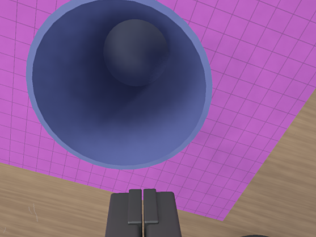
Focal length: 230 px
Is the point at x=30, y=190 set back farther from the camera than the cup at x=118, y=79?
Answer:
yes
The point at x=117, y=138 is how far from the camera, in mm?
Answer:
151 mm
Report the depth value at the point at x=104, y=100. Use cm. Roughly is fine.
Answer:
18 cm
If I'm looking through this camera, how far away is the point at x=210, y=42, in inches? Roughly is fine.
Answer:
8 in
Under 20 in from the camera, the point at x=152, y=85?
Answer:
yes
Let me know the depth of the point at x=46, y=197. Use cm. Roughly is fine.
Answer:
29 cm
